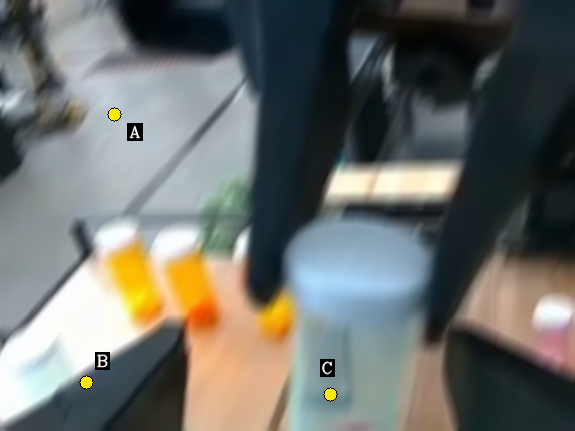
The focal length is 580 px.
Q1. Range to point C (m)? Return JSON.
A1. {"answer_m": 0.119}

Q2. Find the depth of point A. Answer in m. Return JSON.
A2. {"answer_m": 3.807}

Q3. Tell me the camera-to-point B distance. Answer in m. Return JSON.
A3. {"answer_m": 0.077}

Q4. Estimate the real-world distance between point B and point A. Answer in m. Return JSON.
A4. {"answer_m": 3.950}

